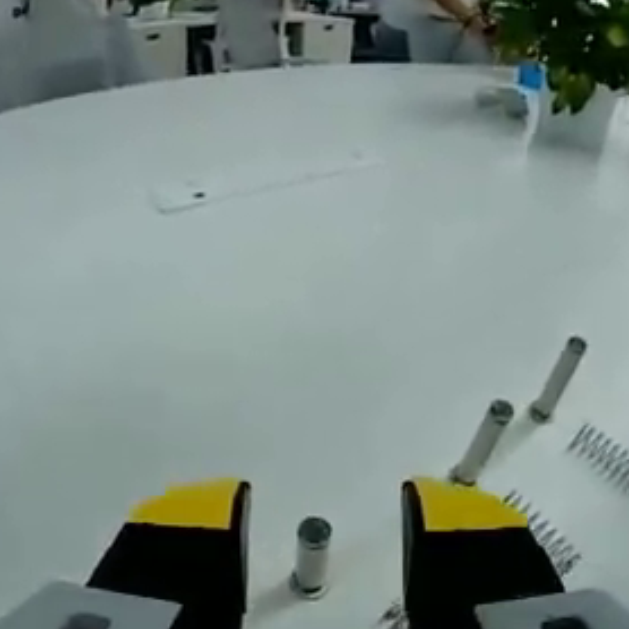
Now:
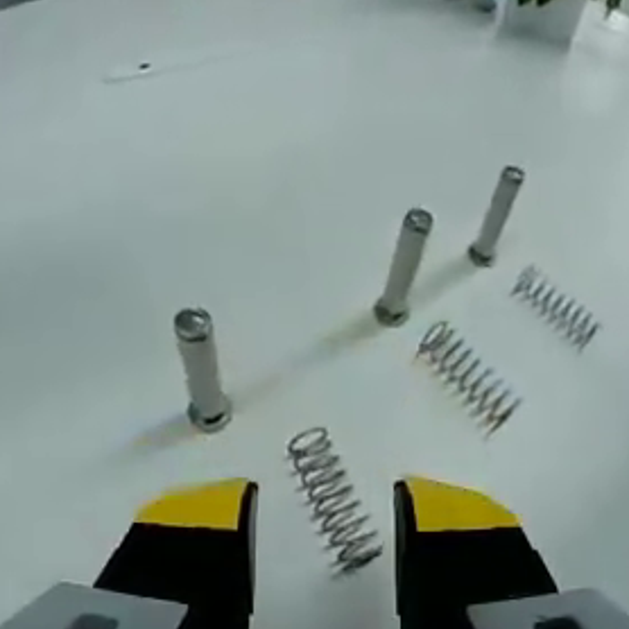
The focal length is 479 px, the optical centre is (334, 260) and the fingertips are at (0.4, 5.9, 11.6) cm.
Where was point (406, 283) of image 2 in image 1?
[482, 460]
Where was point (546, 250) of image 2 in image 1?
[597, 396]
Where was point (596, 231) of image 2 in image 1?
out of view
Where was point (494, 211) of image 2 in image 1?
[556, 376]
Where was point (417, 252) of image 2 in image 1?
[495, 437]
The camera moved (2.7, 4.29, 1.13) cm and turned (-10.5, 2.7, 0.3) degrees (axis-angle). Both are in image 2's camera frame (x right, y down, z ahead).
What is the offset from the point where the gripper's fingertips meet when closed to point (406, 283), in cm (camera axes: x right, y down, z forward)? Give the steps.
In image 1: (482, 460)
Lens distortion: too large to triangulate
Estimated depth ≈ 20.6 cm
Right of the camera = (x − centre x) × depth / focal length = (406 − 334) × 20.6 / 479 = 3.1 cm
Down from the camera = (y − centre y) × depth / focal length = (283 − 260) × 20.6 / 479 = 1.0 cm
From the fingertips = (right, down, depth) − fingertips = (3.1, 1.0, 20.6) − (0.4, 5.9, 11.6) = (2.7, -4.9, 9.0) cm
If I closed now, would that point be between the fingertips? no
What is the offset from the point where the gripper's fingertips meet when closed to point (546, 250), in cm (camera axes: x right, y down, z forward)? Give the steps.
In image 1: (597, 396)
Lens distortion: too large to triangulate
Estimated depth ≈ 27.4 cm
Right of the camera ≈ 13.0 cm
Down from the camera ≈ -0.7 cm
From the fingertips = (right, down, depth) − fingertips = (13.0, -0.7, 27.4) − (0.4, 5.9, 11.6) = (12.6, -6.6, 15.8) cm
If I closed now, would that point be between the fingertips? no
